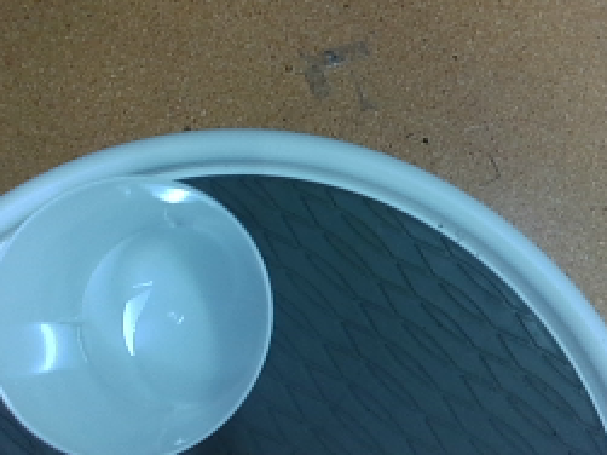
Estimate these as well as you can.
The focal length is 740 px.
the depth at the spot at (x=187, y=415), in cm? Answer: around 23.5 cm
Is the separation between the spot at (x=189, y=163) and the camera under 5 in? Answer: no
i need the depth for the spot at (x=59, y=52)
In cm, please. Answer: around 47.0 cm
